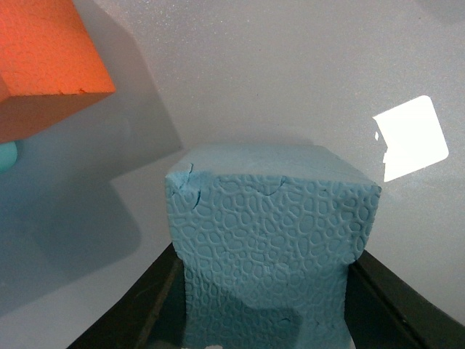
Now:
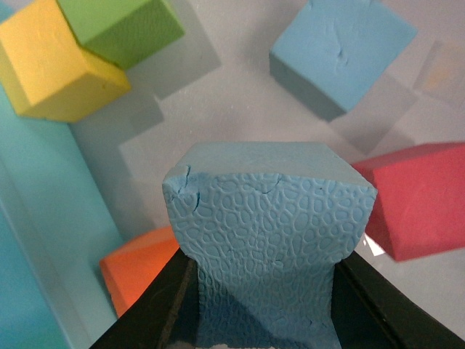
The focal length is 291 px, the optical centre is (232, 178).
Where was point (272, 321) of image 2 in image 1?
moved
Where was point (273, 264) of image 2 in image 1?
moved
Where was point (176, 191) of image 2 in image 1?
moved
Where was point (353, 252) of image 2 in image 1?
on the gripper
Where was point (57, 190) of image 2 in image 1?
out of view
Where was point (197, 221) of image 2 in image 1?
moved
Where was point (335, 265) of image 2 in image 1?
on the gripper
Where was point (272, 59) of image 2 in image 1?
out of view
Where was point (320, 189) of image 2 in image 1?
moved
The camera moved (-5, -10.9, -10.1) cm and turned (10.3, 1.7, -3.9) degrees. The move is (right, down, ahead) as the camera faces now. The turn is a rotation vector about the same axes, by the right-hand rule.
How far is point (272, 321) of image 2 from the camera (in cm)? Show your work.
Same point in image 1: it moved, so can't triangulate
Depth ≈ 8.7 cm
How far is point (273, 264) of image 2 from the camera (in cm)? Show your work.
Same point in image 1: it moved, so can't triangulate
Depth ≈ 8.3 cm
